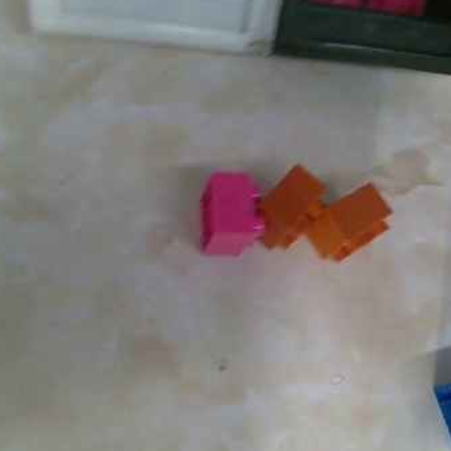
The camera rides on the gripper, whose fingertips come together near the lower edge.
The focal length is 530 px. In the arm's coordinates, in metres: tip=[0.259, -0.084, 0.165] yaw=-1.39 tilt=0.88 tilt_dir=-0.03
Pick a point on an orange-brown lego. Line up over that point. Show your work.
Orange-brown lego: pixel (292, 204)
Spot straight below the gripper: (151, 445)
Gap right in the image ≈ 0.054 m
Gap up in the image ≈ 0.105 m
Image right, in the arm's axes = (cos(yaw), sin(yaw)) = (cos(-1.39), sin(-1.39)) = (0.180, -0.984)
Image up, in the arm's axes = (-sin(yaw), cos(yaw)) = (0.984, 0.180)
Move = gap right × image right + gap up × image up = 0.054 × (0.180, -0.984) + 0.105 × (0.984, 0.180) = (0.113, -0.034) m
New position = tip + move = (0.259, -0.084) + (0.113, -0.034) = (0.372, -0.118) m
Distance to move = √(0.113² + (-0.034)²) = 0.118 m
Lined up already (within 0.02 m)? 0.118 ≥ 0.02, so no
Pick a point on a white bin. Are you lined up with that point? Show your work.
White bin: pixel (226, 8)
Spot straight below the gripper: (151, 445)
Gap right in the image ≈ 0.018 m
Gap up in the image ≈ 0.204 m
Image right, in the arm's axes = (cos(yaw), sin(yaw)) = (cos(-1.39), sin(-1.39)) = (0.180, -0.984)
Image up, in the arm's axes = (-sin(yaw), cos(yaw)) = (0.984, 0.180)
Move = gap right × image right + gap up × image up = 0.018 × (0.180, -0.984) + 0.204 × (0.984, 0.180) = (0.204, 0.019) m
New position = tip + move = (0.259, -0.084) + (0.204, 0.019) = (0.463, -0.065) m
Distance to move = √(0.204² + 0.019²) = 0.205 m
Lined up (within 0.02 m)? 0.205 ≥ 0.02, so no
